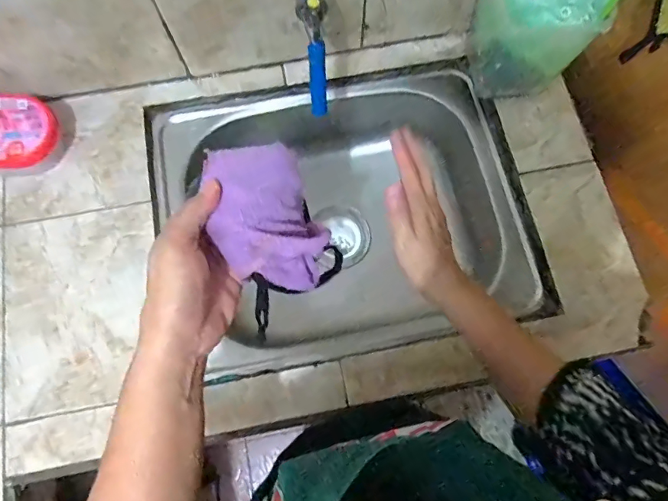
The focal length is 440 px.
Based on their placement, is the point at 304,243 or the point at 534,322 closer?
the point at 304,243

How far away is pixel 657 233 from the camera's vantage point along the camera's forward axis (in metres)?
0.726

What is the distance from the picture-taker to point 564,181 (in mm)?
585

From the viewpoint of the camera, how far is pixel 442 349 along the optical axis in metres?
0.538

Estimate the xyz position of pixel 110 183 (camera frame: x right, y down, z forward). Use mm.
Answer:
(-303, -91, 596)

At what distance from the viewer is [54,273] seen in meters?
0.562

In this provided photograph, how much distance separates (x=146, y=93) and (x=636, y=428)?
68.3 cm

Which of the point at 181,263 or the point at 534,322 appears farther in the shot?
the point at 534,322

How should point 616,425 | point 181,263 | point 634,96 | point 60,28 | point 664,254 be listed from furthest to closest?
point 664,254
point 634,96
point 60,28
point 616,425
point 181,263

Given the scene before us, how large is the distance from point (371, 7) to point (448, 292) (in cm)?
39.8

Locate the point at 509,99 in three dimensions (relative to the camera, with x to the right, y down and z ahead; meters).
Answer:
(0.240, -0.206, 0.600)

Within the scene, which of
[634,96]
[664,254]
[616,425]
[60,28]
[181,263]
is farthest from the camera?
[664,254]

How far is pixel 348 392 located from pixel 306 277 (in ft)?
0.700

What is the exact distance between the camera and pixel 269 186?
34.1cm

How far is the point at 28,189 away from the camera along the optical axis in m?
0.588

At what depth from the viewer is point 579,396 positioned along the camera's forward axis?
0.358 m

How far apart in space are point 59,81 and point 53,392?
412 mm

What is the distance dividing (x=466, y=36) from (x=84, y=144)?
0.558 m

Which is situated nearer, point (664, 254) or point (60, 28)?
point (60, 28)

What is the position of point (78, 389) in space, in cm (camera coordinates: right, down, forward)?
(-30.6, 16.6, 52.5)

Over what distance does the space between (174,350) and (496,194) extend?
1.591ft

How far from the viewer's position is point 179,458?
0.967 ft

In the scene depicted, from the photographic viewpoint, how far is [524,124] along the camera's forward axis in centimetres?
59.7
